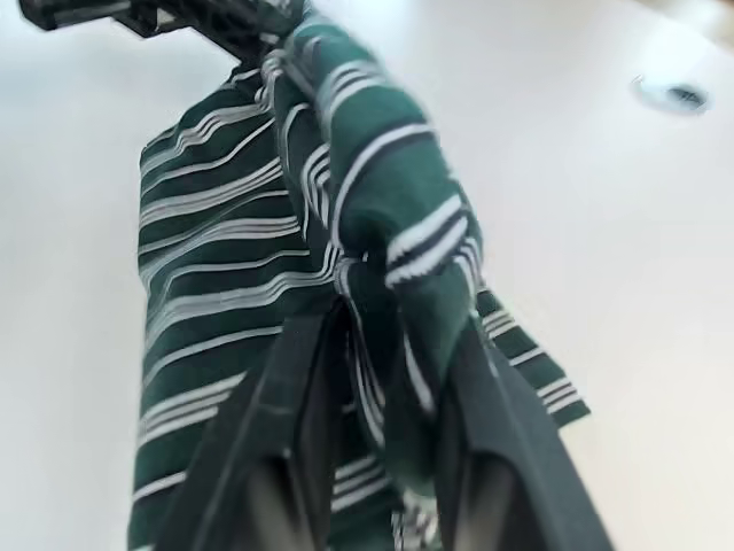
Prompt: distance from the point at x=526, y=229 to the point at x=710, y=305?
(A) 103 millimeters (B) 61 millimeters (C) 36 millimeters (D) 174 millimeters
Response: (A)

Prompt: Give the 3D distance separating the point at x=618, y=504 and the point at x=47, y=359.
(A) 258 millimeters (B) 140 millimeters
Response: (A)

Prompt: distance the point at x=672, y=106 and the point at x=325, y=331
(A) 374 millimeters (B) 241 millimeters
Response: (A)

Prompt: Is the separation between the point at x=710, y=305 and the camera under 110 millimeters?
(A) Yes (B) No
Response: (B)

Prompt: Quick one: depth of the point at x=47, y=359?
(A) 165 millimeters (B) 59 millimeters (C) 98 millimeters (D) 35 millimeters
Response: (A)

Prompt: Report the depth value at the point at x=618, y=504.
(A) 91 millimeters (B) 136 millimeters
Response: (B)

Prompt: Which of the two, the point at x=526, y=229 or the point at x=672, y=106, is further from the camera?
(A) the point at x=672, y=106 (B) the point at x=526, y=229
Response: (A)

